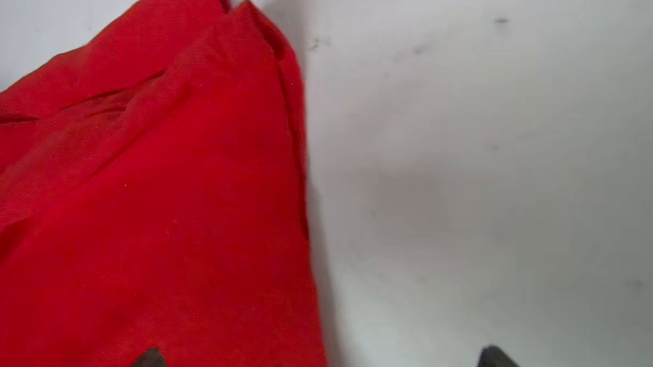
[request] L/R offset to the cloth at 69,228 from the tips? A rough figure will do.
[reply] 5 inches left
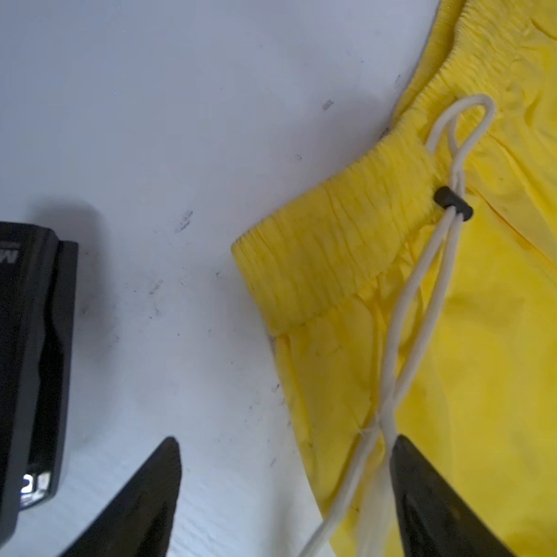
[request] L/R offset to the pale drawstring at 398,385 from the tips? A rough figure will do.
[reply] 2 inches right
